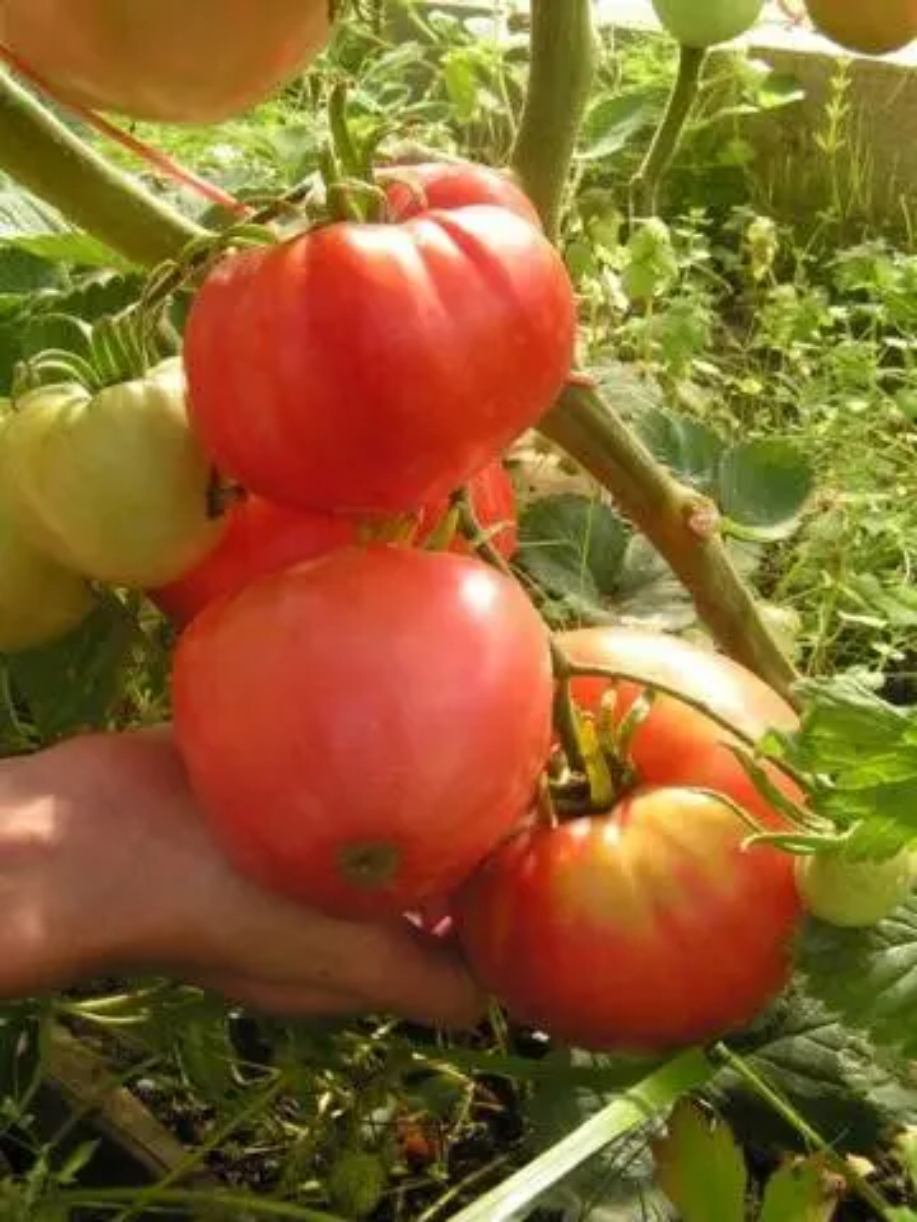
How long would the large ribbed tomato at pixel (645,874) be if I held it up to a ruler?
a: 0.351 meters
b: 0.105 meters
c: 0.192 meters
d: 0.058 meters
b

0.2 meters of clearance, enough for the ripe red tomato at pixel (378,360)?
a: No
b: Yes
b

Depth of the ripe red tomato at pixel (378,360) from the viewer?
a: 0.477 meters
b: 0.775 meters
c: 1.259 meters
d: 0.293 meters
b

